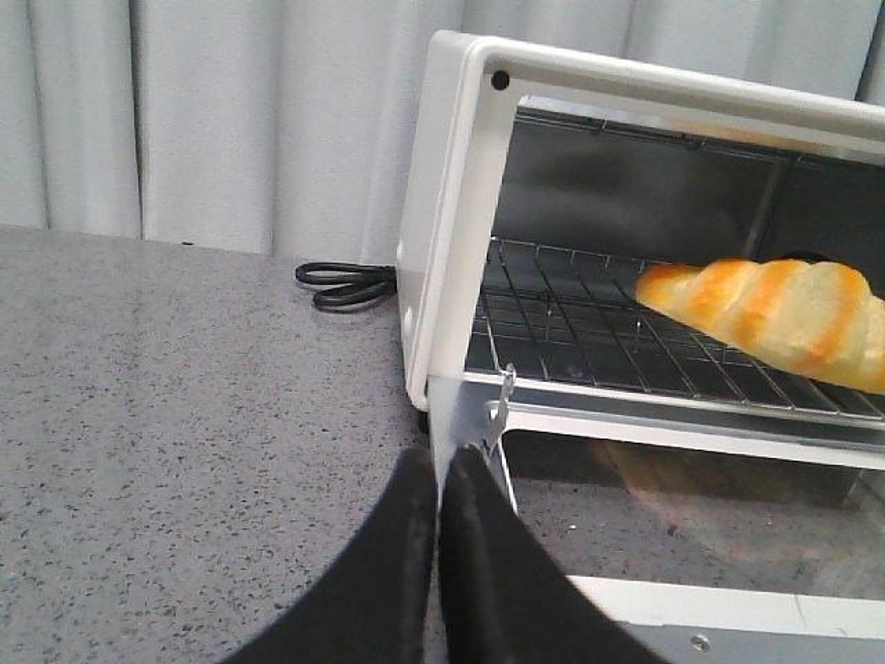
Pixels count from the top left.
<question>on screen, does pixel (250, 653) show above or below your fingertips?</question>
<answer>below</answer>
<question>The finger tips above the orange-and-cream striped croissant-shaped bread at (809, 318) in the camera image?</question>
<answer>no</answer>
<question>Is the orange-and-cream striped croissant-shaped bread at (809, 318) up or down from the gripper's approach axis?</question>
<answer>down</answer>
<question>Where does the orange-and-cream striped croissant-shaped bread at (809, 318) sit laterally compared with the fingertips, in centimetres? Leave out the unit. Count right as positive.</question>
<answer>17.8</answer>
